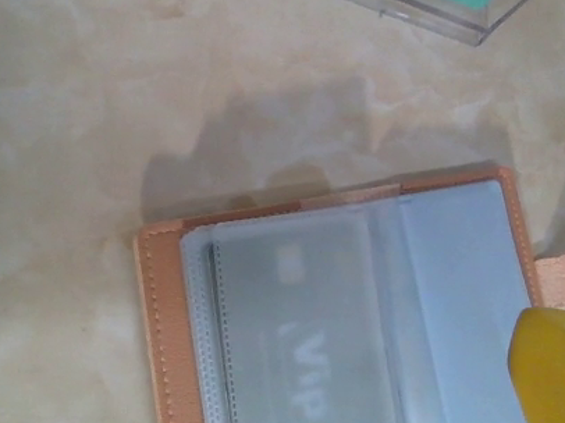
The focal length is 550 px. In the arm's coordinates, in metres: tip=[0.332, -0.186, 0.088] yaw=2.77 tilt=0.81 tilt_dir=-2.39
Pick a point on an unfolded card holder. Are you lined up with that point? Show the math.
Unfolded card holder: at (163, 354)
Where the gripper would land, going straight down: (128, 310)
Error right in the picture ≈ 0.010 m
Error up in the picture ≈ -0.012 m
Picture right, in the arm's axes = (cos(yaw), sin(yaw)) = (cos(2.77), sin(2.77)) = (-0.932, 0.363)
Picture up, in the arm's axes = (-sin(yaw), cos(yaw)) = (-0.363, -0.932)
Move = error right · picture right + error up · picture up = 0.010 · (-0.932, 0.363) + (-0.012) · (-0.363, -0.932) = (-0.005, 0.015) m
Target = tip + move = (0.332, -0.186) + (-0.005, 0.015) = (0.327, -0.171) m
Length of the move = √((-0.005)² + 0.015²) = 0.016 m
Lined up (within 0.02 m)? 0.016 < 0.02, so yes
